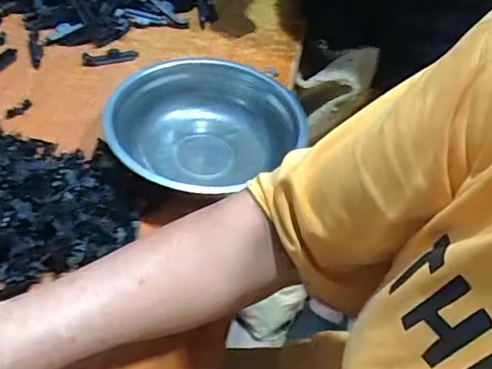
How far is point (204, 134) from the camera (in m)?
0.507
